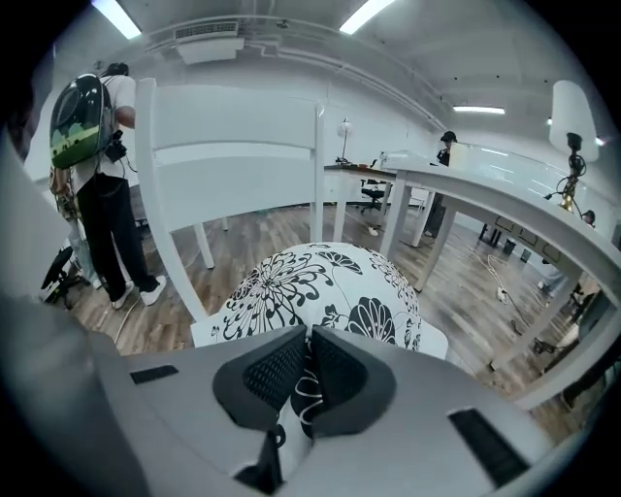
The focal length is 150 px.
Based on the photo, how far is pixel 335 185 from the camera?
3024 mm

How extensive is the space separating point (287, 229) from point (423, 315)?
157.6 cm

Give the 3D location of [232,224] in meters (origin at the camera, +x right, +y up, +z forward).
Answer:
(-1.077, 0.365, 1.841)

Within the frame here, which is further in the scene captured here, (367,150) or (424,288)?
(367,150)

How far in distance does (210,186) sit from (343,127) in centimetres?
115.3

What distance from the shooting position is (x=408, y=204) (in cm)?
47.5

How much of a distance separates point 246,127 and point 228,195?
0.119 metres

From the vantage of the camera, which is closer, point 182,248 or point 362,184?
point 182,248

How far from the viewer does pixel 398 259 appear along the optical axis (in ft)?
4.218

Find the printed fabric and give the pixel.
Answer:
(319, 286)

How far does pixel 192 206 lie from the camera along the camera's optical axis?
18.1 centimetres

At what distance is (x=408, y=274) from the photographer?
108.5 centimetres

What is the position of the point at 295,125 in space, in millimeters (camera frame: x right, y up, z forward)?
(-31, 250, 236)

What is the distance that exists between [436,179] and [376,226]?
74.66 inches

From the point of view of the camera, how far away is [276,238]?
153.3 centimetres

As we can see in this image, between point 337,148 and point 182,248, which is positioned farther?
point 337,148

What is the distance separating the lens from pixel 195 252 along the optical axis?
1178 millimetres

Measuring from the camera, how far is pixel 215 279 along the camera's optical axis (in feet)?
2.984
